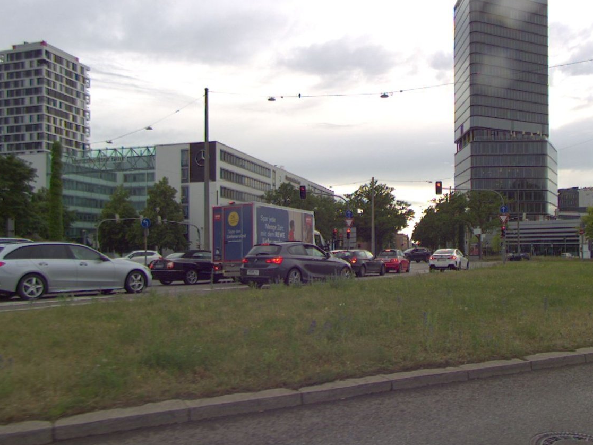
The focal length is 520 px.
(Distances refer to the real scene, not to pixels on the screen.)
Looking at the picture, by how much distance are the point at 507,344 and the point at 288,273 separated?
9.63 meters

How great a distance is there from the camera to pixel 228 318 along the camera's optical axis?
7488 millimetres

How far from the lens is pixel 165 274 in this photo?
2126cm

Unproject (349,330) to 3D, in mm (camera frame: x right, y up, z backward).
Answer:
(710, -1381, -6915)

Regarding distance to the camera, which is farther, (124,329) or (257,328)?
(124,329)

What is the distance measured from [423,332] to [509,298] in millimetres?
4069

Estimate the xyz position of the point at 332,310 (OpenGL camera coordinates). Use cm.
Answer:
(57, -131, -808)

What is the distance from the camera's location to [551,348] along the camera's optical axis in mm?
6347

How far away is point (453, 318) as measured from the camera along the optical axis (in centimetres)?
781

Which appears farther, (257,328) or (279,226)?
(279,226)

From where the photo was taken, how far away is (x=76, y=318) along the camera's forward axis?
7201mm

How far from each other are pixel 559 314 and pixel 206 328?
5.84 meters

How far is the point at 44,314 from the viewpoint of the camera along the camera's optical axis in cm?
735

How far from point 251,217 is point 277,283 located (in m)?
6.61

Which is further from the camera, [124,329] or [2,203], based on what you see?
[2,203]

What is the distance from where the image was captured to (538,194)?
128 ft

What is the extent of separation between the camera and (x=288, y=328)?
676 centimetres

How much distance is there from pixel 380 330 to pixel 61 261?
994cm

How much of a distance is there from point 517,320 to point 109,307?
6139 mm

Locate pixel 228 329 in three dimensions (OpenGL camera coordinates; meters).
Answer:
(-0.87, -1.33, -6.76)

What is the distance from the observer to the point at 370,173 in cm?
7763

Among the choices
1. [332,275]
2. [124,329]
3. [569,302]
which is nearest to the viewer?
[124,329]

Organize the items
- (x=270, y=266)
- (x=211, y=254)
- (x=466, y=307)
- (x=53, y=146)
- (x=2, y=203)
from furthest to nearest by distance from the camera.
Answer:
(x=2, y=203) → (x=53, y=146) → (x=211, y=254) → (x=270, y=266) → (x=466, y=307)
